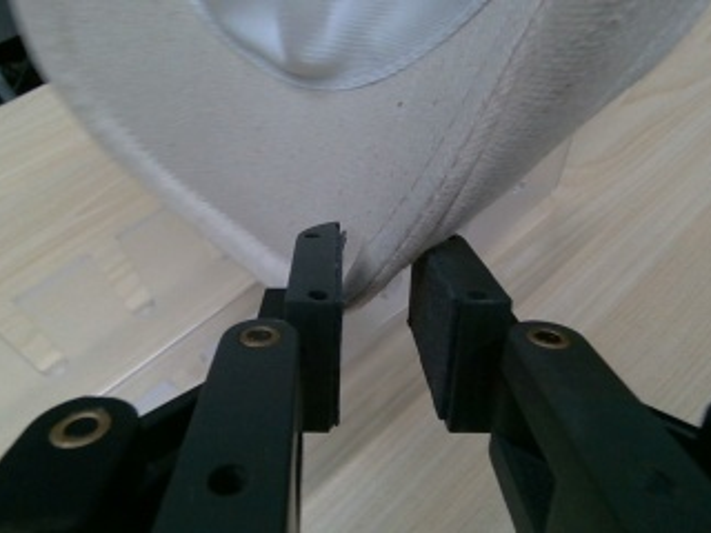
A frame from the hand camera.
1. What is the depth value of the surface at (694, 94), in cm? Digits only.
27.9
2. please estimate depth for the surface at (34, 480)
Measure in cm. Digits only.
5.1
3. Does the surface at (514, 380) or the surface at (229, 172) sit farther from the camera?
surface at (229, 172)
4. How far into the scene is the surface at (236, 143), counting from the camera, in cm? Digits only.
16.8
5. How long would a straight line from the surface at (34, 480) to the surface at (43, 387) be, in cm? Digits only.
16.1
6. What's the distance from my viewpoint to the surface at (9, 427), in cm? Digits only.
18.5
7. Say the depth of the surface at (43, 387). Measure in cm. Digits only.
18.4
